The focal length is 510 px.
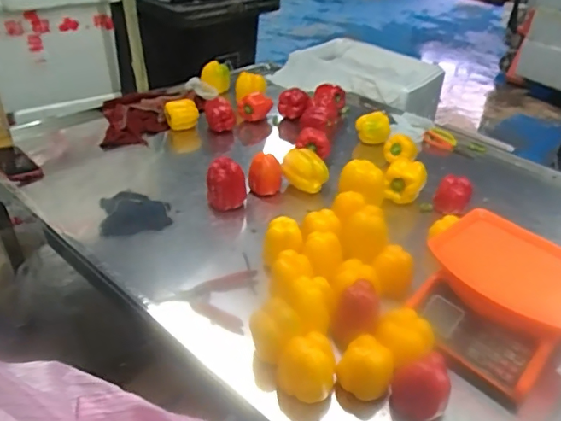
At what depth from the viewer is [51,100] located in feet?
5.501

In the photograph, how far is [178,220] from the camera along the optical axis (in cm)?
111.2

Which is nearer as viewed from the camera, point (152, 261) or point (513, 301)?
point (513, 301)

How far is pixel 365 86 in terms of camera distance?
1.619 metres

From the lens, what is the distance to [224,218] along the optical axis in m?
1.116

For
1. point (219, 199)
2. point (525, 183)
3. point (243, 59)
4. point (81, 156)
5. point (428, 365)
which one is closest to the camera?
point (428, 365)

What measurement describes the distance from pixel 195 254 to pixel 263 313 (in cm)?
29.4

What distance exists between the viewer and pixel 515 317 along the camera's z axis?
74.1 centimetres

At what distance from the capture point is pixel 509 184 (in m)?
1.256

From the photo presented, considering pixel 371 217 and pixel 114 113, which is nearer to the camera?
pixel 371 217

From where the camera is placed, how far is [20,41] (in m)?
1.441

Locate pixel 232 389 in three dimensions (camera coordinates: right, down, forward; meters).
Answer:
(-0.077, 0.294, 0.831)

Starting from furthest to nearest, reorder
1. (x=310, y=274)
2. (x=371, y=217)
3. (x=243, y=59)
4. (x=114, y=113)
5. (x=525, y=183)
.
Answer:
1. (x=243, y=59)
2. (x=114, y=113)
3. (x=525, y=183)
4. (x=371, y=217)
5. (x=310, y=274)

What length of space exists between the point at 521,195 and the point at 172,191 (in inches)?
33.54

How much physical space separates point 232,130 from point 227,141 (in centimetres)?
4.1

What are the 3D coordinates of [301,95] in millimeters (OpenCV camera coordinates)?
(65, -336, 1485)

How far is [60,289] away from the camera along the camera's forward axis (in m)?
1.270

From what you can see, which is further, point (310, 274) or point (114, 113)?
point (114, 113)

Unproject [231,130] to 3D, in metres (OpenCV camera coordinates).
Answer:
(-0.131, -0.221, 1.420)

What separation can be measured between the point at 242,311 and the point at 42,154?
3.134 ft

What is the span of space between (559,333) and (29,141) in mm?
1417

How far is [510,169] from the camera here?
129.8cm

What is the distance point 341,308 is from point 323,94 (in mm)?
836
